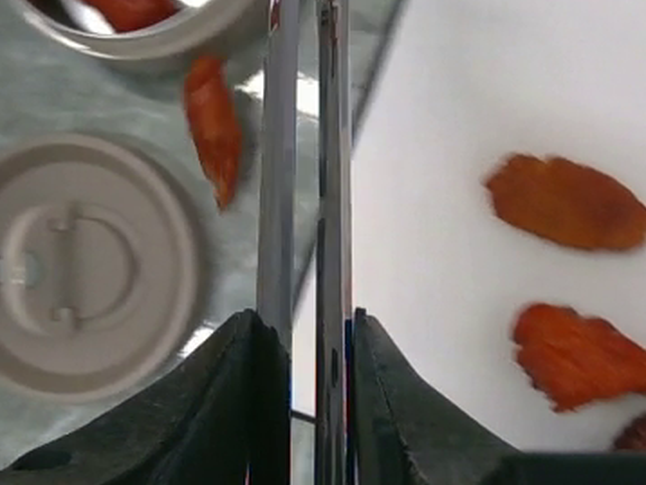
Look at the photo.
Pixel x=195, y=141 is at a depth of 29.5 centimetres.
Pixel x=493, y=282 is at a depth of 28.5 centimetres.
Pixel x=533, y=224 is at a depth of 27.8 centimetres.
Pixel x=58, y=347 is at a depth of 30.4 centimetres.
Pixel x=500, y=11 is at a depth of 27.7 centimetres.
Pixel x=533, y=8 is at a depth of 27.6 centimetres.
